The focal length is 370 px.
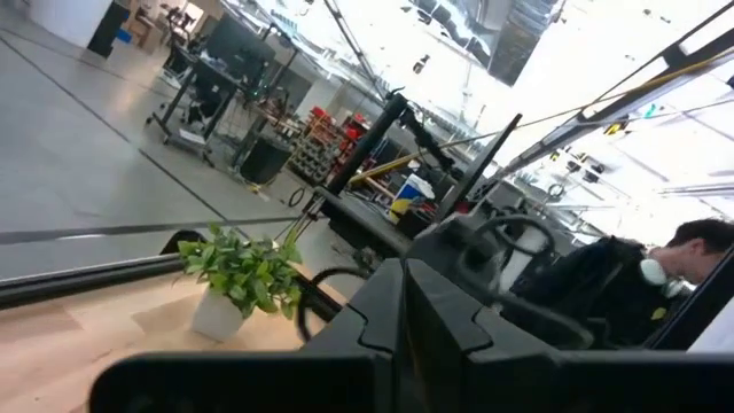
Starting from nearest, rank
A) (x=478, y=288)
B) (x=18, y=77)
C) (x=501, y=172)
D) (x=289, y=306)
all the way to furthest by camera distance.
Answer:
(x=478, y=288), (x=289, y=306), (x=18, y=77), (x=501, y=172)

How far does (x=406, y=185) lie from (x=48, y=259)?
5.250ft

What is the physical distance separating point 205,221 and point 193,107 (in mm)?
1948

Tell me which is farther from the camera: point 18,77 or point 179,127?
point 179,127

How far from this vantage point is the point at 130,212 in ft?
7.643

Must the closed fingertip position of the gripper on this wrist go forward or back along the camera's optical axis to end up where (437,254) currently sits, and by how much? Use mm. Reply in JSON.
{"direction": "forward", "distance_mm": 134}

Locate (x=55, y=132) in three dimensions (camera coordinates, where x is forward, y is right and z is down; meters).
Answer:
(2.627, -2.250, -0.554)

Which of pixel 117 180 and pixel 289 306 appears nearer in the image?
pixel 289 306

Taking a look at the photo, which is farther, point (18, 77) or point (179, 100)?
point (179, 100)

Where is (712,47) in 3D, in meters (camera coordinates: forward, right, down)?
(1.495, 1.389, -0.658)

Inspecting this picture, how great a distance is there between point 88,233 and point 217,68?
8.132 ft

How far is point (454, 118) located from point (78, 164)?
3634 mm

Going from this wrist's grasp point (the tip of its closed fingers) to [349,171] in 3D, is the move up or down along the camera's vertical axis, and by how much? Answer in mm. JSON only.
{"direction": "up", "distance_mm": 144}

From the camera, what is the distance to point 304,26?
450.8 centimetres

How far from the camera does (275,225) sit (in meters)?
3.786

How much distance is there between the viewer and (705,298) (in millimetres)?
607

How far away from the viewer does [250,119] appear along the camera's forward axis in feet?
15.401

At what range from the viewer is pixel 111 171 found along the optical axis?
2651 mm

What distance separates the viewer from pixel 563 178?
4.385 meters

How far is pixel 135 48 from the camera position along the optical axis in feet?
15.942

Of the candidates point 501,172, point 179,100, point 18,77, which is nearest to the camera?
point 18,77

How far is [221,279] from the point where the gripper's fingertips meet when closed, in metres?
0.387

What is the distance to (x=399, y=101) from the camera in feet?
3.884

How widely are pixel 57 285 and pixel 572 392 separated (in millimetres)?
517

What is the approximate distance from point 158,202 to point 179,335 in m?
2.568

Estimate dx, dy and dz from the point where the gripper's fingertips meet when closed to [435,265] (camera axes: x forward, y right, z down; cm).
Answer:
(13.1, 3.2, 1.7)

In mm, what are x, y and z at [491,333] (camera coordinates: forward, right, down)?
(64, 21, 21)
